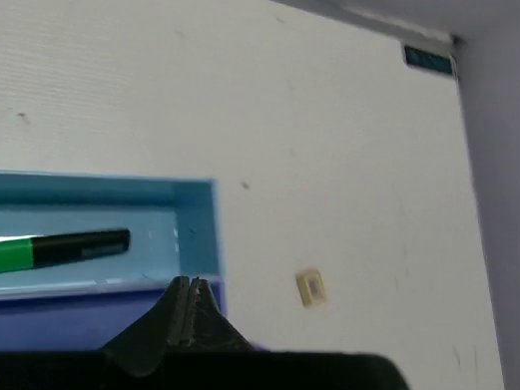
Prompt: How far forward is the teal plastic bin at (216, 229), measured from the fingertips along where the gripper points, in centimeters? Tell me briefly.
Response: Close to 10.5 centimetres.

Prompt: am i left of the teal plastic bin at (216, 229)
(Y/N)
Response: Y.

